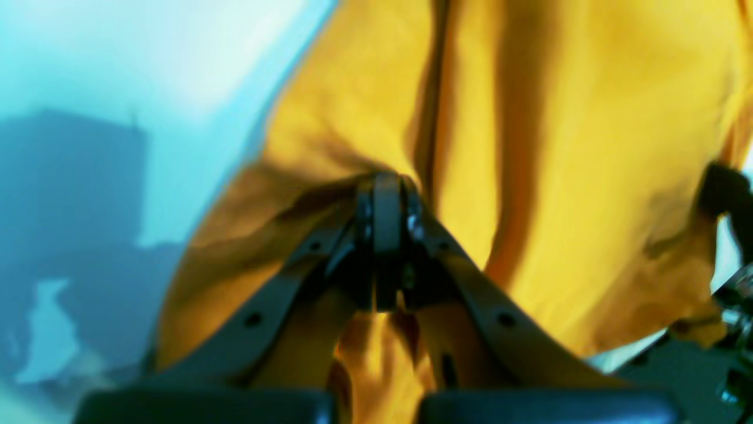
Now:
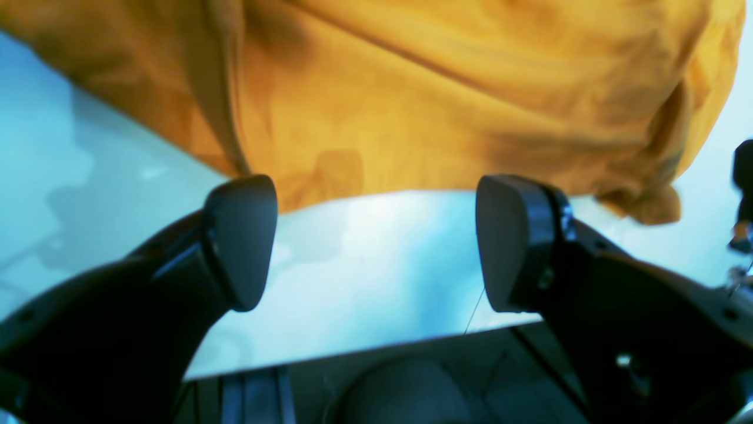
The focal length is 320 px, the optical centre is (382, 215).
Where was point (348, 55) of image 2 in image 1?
[547, 140]
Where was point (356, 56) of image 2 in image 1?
[553, 139]
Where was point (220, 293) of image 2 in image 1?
on the gripper
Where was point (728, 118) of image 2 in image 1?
out of view
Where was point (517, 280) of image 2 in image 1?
on the gripper
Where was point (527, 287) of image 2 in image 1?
on the gripper
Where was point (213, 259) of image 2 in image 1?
on the gripper
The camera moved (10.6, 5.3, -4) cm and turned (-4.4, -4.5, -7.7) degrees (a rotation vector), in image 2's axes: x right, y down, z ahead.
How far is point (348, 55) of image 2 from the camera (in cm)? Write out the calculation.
In image 1: (547, 140)
Lens distortion: small
Corrected for the turn = (547, 140) rotated by (4.4, 4.5, 7.7) degrees = (595, 136)
Shift in x = 595 − 348 = 247 px
Pixels from centre = 595 − 382 = 213 px
Depth = (focal length × move right − pixels from centre × move ahead) ÷ shift = (320 × 10.6 − 213 × (-4)) ÷ 247 = (3392 − (-852)) ÷ 247 = 4244 ÷ 247 = 17.2 cm
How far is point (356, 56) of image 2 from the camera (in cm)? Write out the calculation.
In image 1: (553, 139)
Lens distortion: small
Corrected for the turn = (553, 139) rotated by (4.4, 4.5, 7.7) degrees = (602, 135)
Shift in x = 602 − 356 = 246 px
Pixels from centre = 602 − 382 = 220 px
Depth = (focal length × move right − pixels from centre × move ahead) ÷ shift = (320 × 10.6 − 220 × (-4)) ÷ 246 = (3392 − (-880)) ÷ 246 = 4272 ÷ 246 = 17.4 cm
